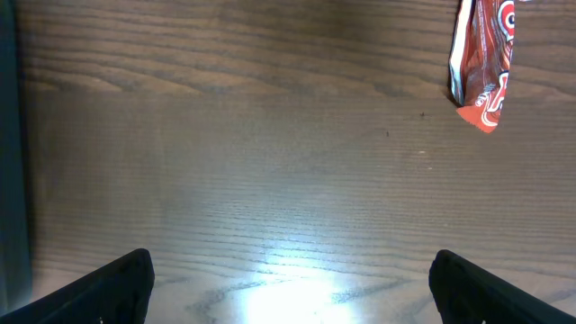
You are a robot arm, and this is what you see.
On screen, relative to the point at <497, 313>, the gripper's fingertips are higher.
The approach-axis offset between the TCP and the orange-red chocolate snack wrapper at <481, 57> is 217 mm.
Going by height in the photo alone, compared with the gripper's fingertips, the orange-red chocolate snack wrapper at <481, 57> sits higher.
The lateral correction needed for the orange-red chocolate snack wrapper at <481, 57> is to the right.
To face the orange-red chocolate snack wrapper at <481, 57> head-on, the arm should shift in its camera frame up.
